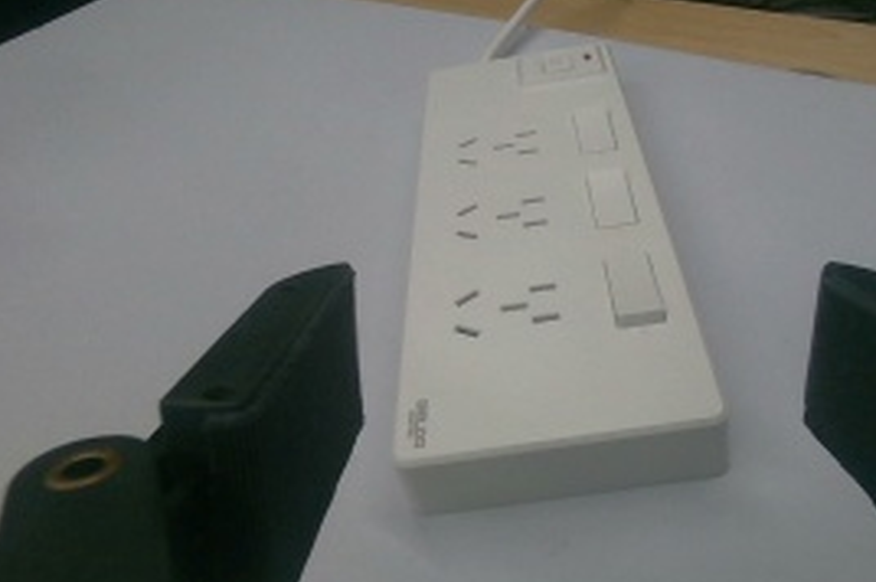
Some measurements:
<question>Ignore everything else; how wide is the power strip at pixel (560, 400)? Report lengths in centimeters.</question>
<answer>8.2 centimetres</answer>
<question>Camera distance of the power strip at pixel (560, 400)? Report lengths in centimeters.</question>
<answer>18.4 centimetres</answer>
